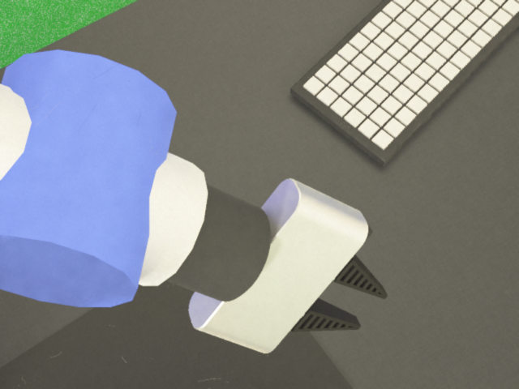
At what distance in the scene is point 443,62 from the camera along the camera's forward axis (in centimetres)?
111.5

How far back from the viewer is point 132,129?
56.8 centimetres

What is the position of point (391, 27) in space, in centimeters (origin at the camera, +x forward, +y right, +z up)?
(113.0, 14.5, 18.3)

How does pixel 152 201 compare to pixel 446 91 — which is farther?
pixel 446 91

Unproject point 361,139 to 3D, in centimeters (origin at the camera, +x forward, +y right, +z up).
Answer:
(107.4, 10.6, 5.7)

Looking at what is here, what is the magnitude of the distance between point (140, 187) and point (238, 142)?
522 millimetres

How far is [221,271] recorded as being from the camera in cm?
62.1

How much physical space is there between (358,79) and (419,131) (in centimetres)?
8.7

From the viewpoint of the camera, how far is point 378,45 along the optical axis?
112.3 centimetres

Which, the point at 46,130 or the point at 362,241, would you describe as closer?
the point at 46,130

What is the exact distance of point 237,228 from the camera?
2.040 ft

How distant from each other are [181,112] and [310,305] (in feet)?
1.469

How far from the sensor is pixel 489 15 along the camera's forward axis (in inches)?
44.94

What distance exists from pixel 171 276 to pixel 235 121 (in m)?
0.492

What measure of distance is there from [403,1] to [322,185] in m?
0.240

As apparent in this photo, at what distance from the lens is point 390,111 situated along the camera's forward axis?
108.6 centimetres

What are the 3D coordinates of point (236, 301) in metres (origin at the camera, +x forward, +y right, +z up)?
(0.661, -0.015, -0.068)

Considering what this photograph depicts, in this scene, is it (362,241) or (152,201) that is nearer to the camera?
(152,201)

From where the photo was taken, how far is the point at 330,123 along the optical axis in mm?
1092

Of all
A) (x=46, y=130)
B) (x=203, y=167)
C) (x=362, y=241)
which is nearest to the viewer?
(x=46, y=130)

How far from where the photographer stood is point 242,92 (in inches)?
43.69

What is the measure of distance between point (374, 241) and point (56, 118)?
0.544m

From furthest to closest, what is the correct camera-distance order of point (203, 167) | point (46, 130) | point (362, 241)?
point (203, 167), point (362, 241), point (46, 130)
